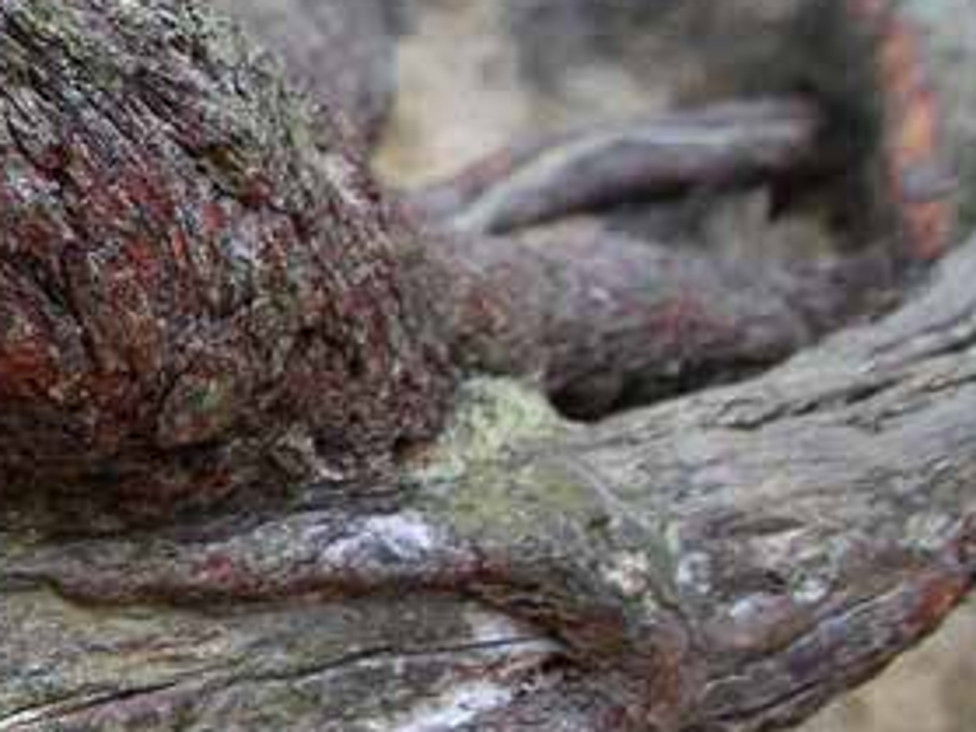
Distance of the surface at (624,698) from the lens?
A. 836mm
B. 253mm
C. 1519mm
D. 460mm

A. 836mm

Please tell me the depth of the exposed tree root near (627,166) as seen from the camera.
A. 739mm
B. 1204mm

B. 1204mm

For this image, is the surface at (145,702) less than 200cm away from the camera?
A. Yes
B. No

A. Yes

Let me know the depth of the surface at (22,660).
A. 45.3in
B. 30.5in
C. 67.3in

B. 30.5in

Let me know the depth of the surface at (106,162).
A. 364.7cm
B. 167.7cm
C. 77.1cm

C. 77.1cm

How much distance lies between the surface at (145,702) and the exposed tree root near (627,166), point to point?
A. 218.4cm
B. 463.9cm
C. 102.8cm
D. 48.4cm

D. 48.4cm

